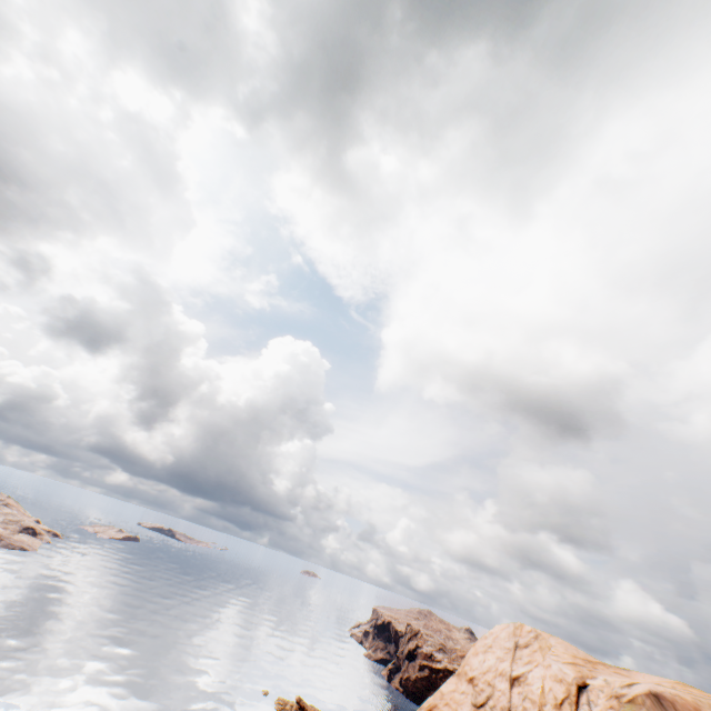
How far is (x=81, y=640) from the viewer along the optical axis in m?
69.4

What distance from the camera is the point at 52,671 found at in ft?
186

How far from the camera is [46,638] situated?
217ft

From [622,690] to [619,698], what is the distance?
4.53ft

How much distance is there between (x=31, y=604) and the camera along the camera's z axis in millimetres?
77500

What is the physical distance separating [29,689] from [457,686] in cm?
6111

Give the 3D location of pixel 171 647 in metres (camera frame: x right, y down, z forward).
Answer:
(-41.02, 65.06, 79.31)

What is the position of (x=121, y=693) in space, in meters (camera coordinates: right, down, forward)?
(-37.41, 54.12, 56.88)

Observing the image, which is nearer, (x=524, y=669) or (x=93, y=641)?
(x=524, y=669)

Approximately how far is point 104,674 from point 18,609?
30031 mm

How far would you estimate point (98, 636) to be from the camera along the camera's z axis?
7331cm

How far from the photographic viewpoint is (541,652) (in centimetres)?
4522

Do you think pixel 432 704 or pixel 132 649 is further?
pixel 132 649

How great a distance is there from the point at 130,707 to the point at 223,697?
58.6 feet

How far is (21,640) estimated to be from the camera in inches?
2464

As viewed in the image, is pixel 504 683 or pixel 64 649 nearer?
pixel 504 683

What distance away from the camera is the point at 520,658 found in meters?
46.9

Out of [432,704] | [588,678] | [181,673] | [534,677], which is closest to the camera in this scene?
[588,678]

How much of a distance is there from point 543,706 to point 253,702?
186 feet

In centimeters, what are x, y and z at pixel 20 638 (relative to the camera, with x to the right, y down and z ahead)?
(-5951, 5023, 6316)

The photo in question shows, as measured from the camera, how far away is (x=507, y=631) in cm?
5216

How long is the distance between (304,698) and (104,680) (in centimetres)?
3999

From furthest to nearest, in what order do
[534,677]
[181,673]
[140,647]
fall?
[140,647], [181,673], [534,677]
